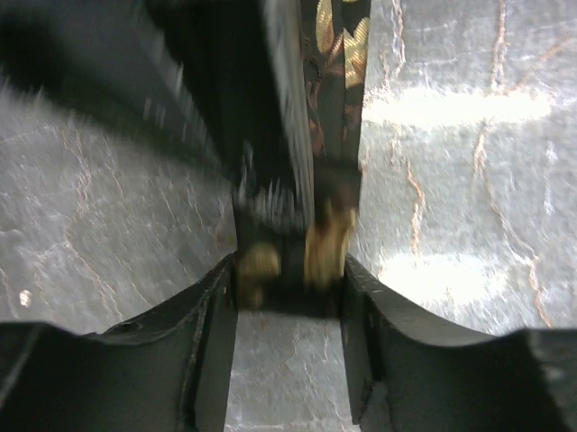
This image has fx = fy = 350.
distance from camera to the surface at 386,183?
152 millimeters
Guess how far the spot at 315,251 is from the lens.
127 millimeters
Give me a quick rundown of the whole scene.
Two black gripper fingers come in from the bottom and close around a dark, strip-like item with a gold leafy pattern. More blurred black material fills the upper left, close to the camera. Underneath is a grey, marble-look surface with brownish veins and bright reflections on the right.
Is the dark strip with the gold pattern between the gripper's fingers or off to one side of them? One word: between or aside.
Between
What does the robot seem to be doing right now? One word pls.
Grasping
